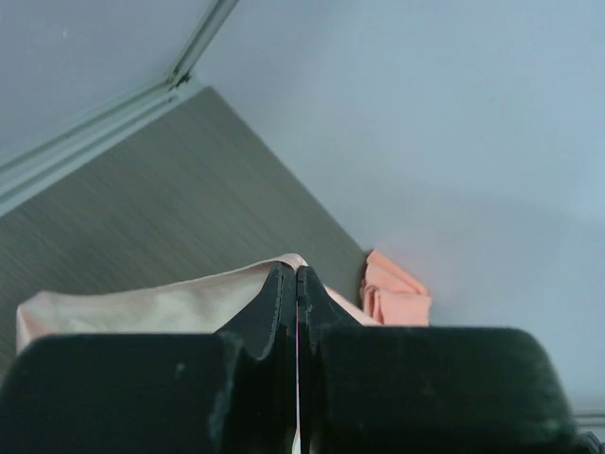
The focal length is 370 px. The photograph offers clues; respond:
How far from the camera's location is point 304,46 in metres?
0.62

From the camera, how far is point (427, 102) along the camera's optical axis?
60.1 centimetres

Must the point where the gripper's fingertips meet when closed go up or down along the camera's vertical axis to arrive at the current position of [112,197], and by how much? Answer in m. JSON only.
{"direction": "up", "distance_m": 0.062}

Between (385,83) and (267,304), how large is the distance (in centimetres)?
58.7

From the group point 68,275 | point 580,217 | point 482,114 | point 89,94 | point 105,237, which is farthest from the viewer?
point 580,217

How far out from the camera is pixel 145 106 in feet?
2.07

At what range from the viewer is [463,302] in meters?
0.83

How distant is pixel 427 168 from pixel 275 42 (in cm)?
34.8

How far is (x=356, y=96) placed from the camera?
2.101 feet

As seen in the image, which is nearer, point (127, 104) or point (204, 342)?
point (204, 342)

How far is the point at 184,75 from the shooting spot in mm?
723

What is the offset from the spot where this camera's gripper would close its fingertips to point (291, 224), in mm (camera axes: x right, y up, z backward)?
(-19, 27, -574)

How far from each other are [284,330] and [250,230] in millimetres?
571

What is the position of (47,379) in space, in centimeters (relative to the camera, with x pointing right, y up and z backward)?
(-2.2, -1.3, -3.2)

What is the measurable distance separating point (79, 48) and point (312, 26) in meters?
0.34

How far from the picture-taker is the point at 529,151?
589 millimetres

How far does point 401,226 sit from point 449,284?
181mm

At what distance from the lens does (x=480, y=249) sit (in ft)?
2.41

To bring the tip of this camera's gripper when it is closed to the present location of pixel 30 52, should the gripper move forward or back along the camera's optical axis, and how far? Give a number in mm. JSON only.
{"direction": "forward", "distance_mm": 218}

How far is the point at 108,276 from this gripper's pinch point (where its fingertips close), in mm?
402

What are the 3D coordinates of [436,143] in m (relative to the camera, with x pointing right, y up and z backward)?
(0.229, 0.148, -0.638)

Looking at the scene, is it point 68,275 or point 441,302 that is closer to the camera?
point 68,275

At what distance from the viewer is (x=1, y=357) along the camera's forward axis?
1.216 feet

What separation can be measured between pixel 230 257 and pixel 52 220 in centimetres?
24.8

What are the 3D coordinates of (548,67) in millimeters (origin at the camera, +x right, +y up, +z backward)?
(343, 226, -513)

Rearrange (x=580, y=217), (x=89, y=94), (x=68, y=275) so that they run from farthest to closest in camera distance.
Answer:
(x=580, y=217)
(x=89, y=94)
(x=68, y=275)
